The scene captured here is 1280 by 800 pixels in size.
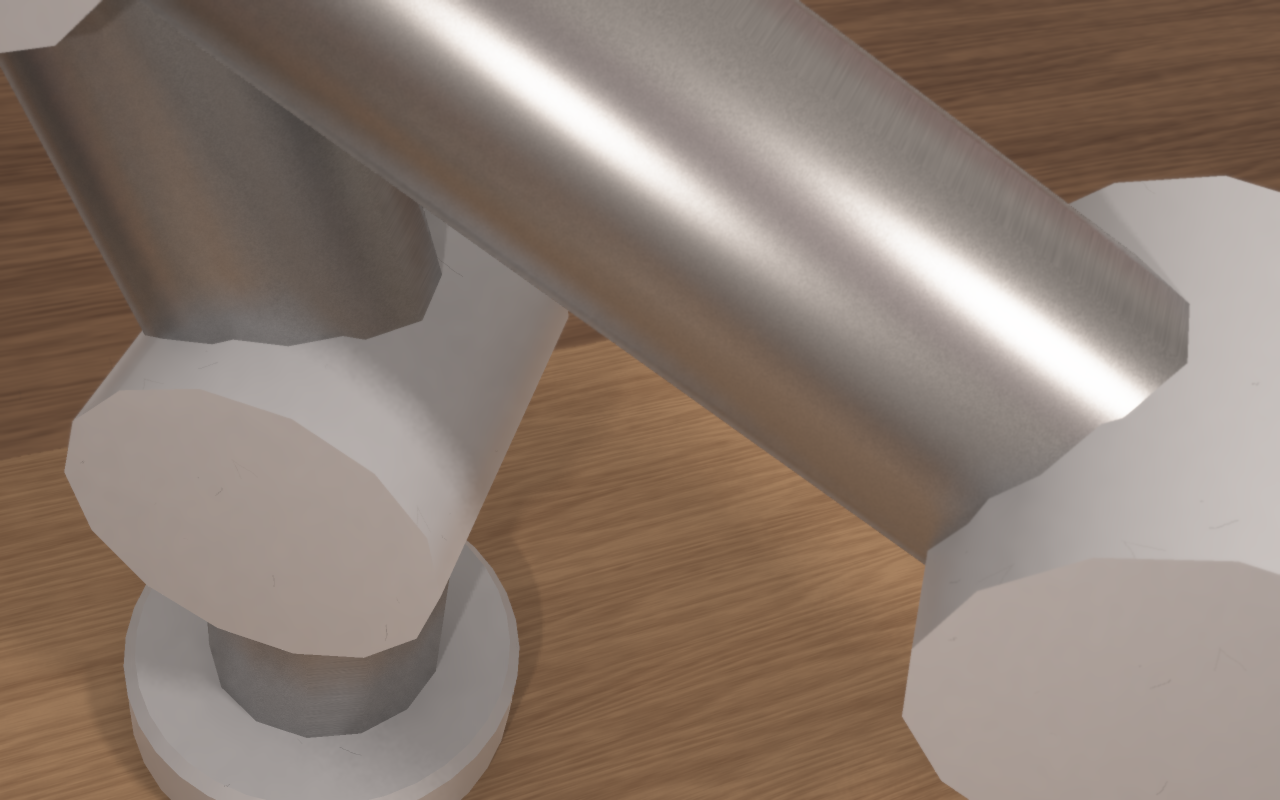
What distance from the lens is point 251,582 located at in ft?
1.32

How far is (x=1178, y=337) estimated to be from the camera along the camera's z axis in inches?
11.47

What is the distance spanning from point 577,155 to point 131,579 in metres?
0.37

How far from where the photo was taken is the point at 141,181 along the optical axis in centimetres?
33.0

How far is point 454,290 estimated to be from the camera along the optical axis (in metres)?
0.40

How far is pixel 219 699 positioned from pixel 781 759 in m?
0.21

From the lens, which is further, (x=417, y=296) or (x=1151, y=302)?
(x=417, y=296)

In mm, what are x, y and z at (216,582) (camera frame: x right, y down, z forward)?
(-120, 52, 408)

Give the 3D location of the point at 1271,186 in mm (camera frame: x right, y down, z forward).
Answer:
(1001, -338, 2281)

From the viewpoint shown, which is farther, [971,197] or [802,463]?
[802,463]

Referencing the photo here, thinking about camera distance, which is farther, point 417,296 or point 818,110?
point 417,296

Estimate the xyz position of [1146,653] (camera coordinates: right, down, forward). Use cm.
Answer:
(9.6, 4.8, 27.2)

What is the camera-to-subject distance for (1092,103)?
7.704 feet

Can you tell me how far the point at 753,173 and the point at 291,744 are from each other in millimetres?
307

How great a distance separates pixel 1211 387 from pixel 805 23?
10.7cm

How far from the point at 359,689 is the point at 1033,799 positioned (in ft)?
0.80

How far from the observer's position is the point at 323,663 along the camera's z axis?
18.22 inches

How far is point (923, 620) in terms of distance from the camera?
0.29 metres

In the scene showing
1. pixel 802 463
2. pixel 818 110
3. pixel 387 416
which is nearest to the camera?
pixel 818 110

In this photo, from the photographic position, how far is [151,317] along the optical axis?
0.37m

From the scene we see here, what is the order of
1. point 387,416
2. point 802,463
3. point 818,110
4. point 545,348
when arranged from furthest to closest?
point 545,348 > point 387,416 > point 802,463 > point 818,110

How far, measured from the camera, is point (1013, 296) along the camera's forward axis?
280 mm

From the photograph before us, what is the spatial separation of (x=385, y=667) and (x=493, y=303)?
5.56 inches
